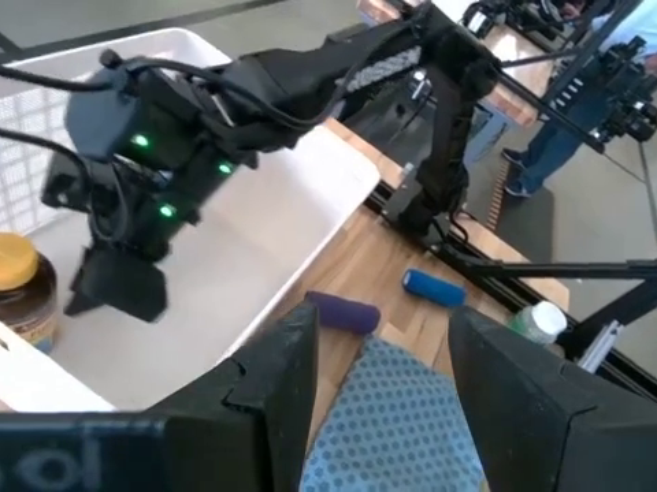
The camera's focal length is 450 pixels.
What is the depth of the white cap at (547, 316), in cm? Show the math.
True size ≈ 5.4 cm
Endpoints: (535, 304), (562, 331)
Size in pixels = √((562 - 535)² + (331 - 304)²) = 38 px
Distance from the camera = focal length × true size / size in pixels = 450 × 5.4 / 38 = 63.9 cm
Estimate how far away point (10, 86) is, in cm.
36.9
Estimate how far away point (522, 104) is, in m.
1.658
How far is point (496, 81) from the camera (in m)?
0.483
